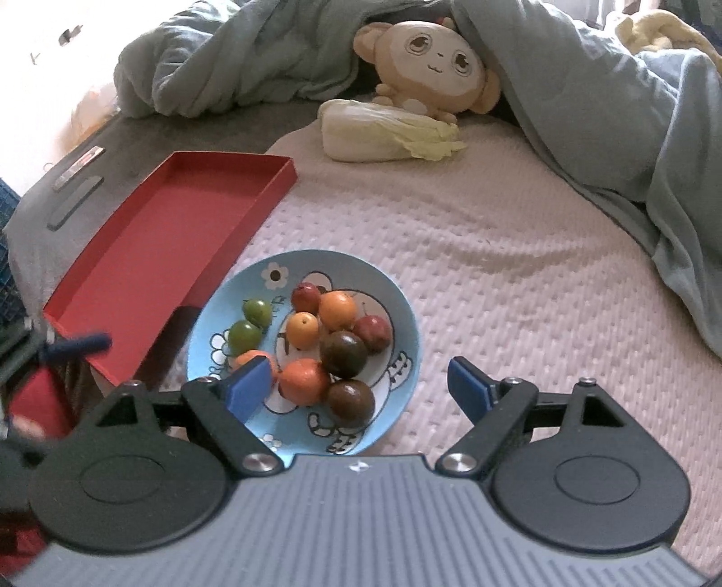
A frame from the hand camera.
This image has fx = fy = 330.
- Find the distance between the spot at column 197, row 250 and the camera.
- 36.5 cm
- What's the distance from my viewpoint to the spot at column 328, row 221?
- 37.6 cm
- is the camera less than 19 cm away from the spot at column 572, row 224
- no
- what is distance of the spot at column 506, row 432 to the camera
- 6.7 cm
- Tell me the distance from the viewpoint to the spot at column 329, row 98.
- 55.2 cm
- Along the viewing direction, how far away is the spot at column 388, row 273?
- 33.1 cm
